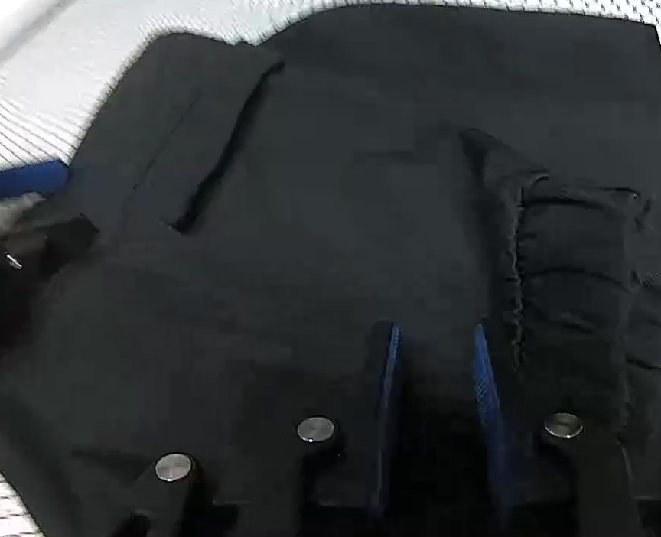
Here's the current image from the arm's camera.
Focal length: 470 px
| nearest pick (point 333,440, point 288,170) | point 333,440 |
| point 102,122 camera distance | 24.3 cm |
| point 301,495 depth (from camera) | 6.8 cm |
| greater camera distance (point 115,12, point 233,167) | point 115,12 |
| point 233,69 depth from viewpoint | 22.9 cm |
